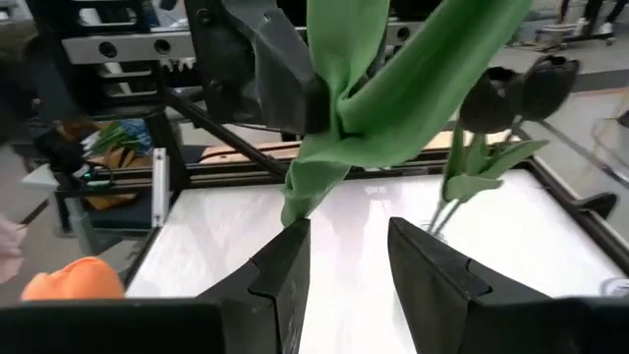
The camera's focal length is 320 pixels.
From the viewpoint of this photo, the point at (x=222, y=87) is 12.7 centimeters away.
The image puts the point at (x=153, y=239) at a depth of 57.0 centimeters.
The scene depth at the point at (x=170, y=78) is 13.9 centimeters.
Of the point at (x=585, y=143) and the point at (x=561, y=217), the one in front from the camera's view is the point at (x=561, y=217).
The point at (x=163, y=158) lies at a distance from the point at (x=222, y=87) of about 55.1 centimeters.
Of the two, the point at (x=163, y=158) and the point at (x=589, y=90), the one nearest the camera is the point at (x=163, y=158).
